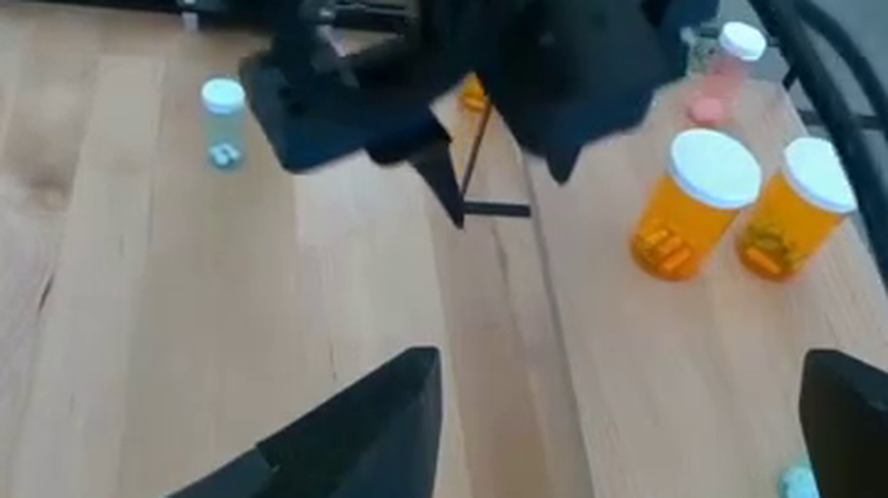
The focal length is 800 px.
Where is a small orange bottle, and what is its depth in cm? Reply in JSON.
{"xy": [709, 186], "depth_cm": 36.9}
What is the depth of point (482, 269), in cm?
57.2
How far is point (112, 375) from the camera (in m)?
0.448
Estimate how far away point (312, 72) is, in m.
0.260
